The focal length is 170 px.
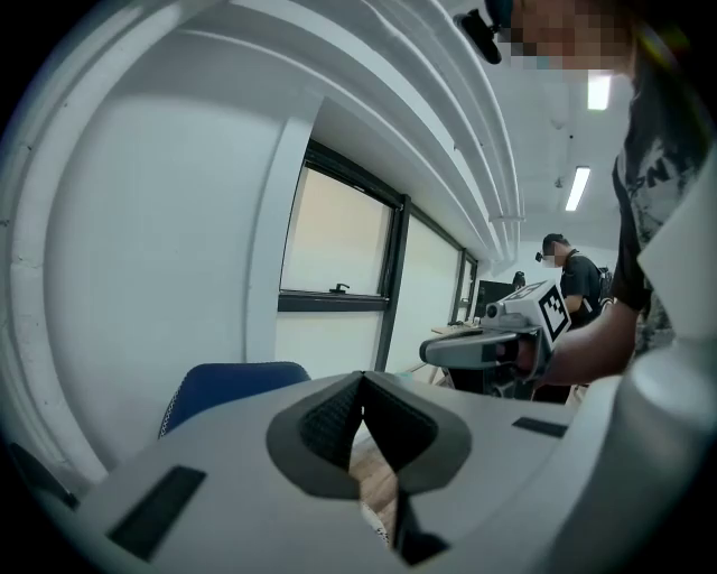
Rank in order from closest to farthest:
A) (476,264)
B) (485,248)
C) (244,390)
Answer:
1. (244,390)
2. (485,248)
3. (476,264)

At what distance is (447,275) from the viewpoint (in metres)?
2.103

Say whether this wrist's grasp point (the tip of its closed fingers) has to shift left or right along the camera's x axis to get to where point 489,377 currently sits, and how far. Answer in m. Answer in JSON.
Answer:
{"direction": "right", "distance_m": 0.159}

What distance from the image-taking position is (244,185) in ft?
1.258

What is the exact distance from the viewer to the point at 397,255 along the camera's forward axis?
48.24 inches

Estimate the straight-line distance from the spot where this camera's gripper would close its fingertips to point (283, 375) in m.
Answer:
0.356

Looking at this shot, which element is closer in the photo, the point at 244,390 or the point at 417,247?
the point at 244,390

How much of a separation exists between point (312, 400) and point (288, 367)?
0.378 m

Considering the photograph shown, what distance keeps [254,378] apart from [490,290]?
6.114 feet

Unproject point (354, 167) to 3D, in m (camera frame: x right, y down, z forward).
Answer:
(-0.026, -0.736, 0.908)

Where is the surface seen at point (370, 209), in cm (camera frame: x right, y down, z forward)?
(7.9, -54.9, 111.5)

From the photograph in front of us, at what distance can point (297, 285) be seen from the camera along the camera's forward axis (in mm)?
876

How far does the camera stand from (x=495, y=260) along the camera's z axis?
109.54 inches

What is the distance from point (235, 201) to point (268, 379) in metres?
0.475

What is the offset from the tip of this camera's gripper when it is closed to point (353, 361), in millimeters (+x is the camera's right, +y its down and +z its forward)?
(-48, 492, 1076)

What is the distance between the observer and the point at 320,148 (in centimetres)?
75.0

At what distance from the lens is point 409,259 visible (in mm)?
1462

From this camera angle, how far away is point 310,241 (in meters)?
0.888

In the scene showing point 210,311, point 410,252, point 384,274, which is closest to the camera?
point 210,311

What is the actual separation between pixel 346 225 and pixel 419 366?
5.856ft

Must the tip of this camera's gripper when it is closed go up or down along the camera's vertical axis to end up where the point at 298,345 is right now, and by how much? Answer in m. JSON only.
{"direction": "down", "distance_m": 0.273}

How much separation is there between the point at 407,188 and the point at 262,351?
1.318 meters

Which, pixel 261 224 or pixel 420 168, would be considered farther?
pixel 420 168

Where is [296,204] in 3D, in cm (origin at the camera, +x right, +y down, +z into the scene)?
(-32.5, -43.3, 79.9)

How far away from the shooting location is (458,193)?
1328 millimetres

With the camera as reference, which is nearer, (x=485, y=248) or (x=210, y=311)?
(x=210, y=311)

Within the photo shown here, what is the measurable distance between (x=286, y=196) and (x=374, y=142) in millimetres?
612
